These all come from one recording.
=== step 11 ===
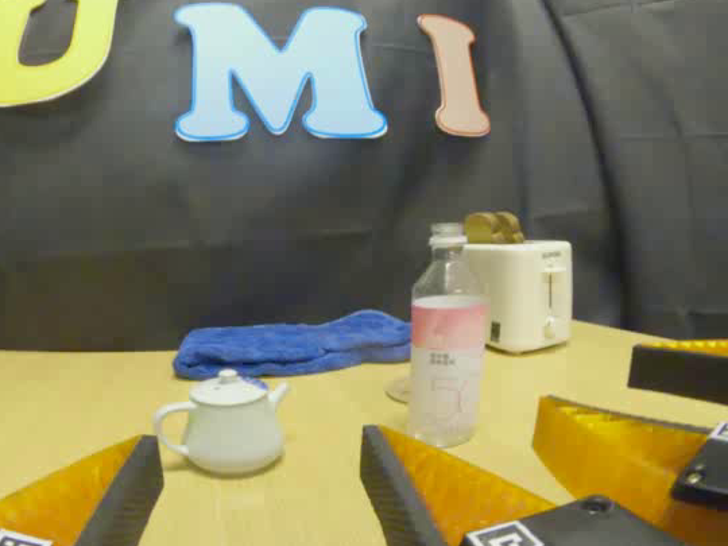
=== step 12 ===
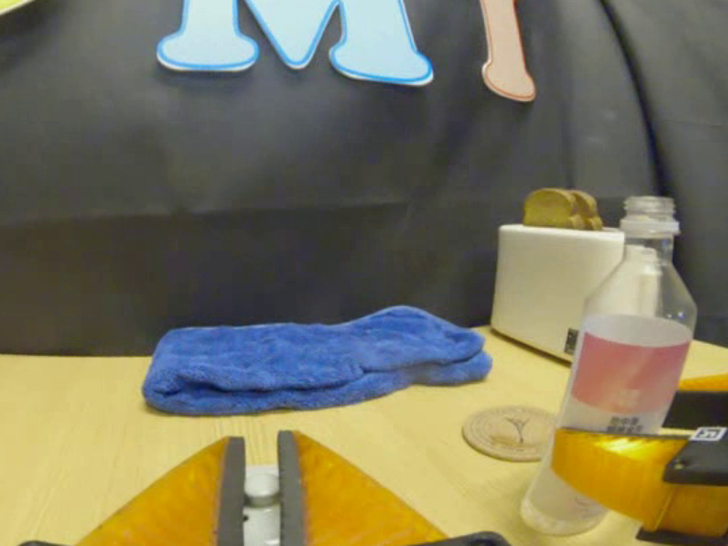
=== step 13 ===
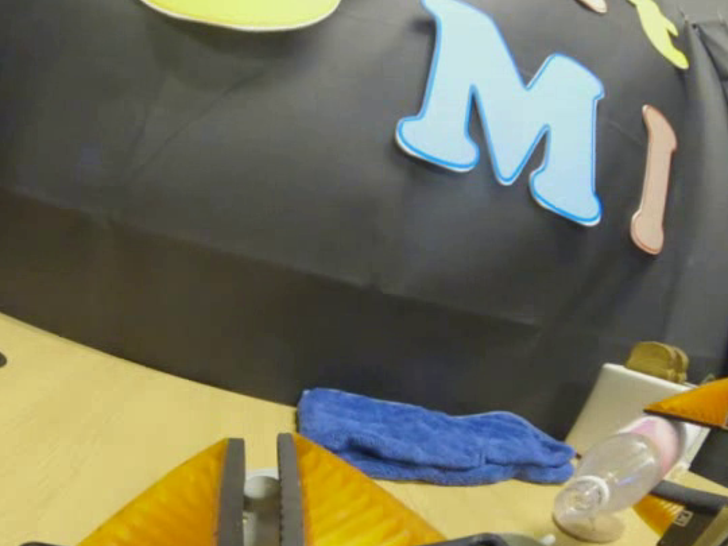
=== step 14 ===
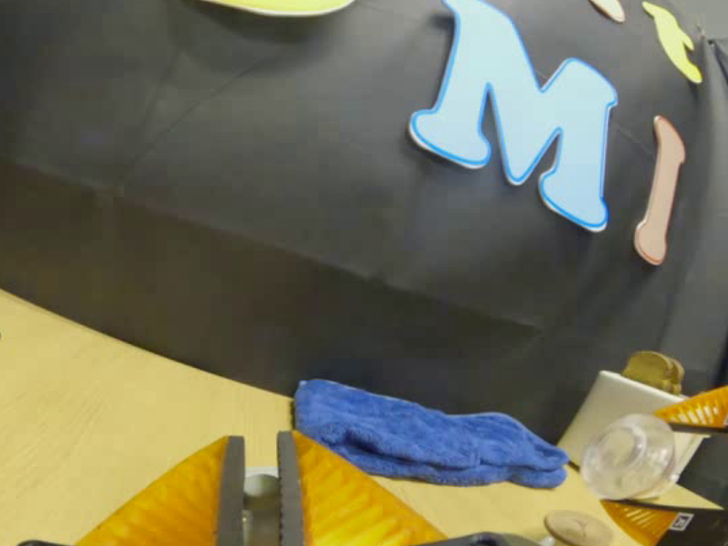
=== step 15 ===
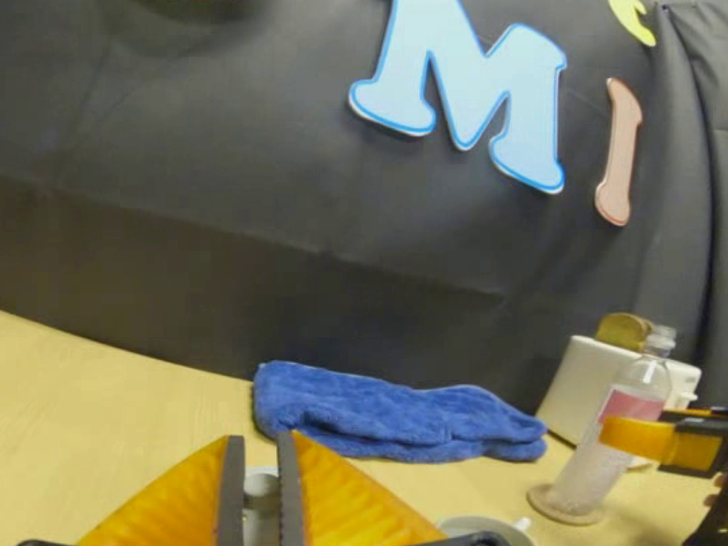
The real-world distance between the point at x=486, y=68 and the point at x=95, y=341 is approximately 70cm.
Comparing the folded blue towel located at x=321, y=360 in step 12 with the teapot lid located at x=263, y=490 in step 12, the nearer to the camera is the teapot lid.
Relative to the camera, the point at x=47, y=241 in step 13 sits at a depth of 41cm.
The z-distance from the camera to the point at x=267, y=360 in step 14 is 51cm.
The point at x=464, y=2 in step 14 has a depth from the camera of 55cm.
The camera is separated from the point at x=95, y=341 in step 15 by 43cm.
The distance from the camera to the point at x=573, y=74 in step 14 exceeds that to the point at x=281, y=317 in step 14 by 11cm.
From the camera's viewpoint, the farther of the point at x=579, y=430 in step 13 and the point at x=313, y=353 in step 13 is the point at x=579, y=430 in step 13.
